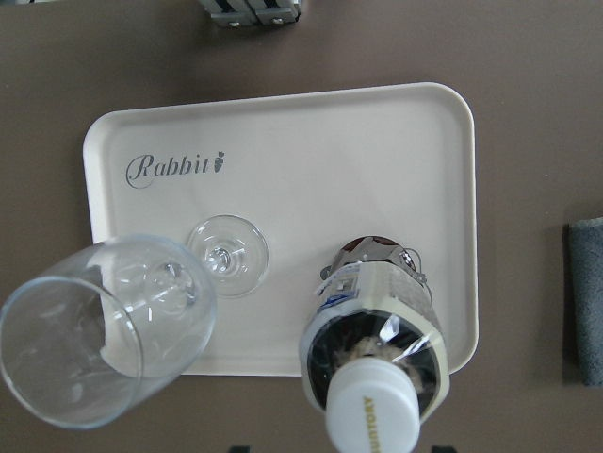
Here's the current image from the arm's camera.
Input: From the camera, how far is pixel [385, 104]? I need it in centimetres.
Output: 32.9 centimetres
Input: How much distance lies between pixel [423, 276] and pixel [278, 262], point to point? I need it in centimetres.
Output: 11.5 centimetres
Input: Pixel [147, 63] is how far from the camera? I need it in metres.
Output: 0.354 metres
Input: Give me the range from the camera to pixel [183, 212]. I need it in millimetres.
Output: 363 millimetres
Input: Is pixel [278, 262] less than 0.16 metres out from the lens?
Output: nope
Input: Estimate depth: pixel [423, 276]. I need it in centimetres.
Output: 33.9 centimetres
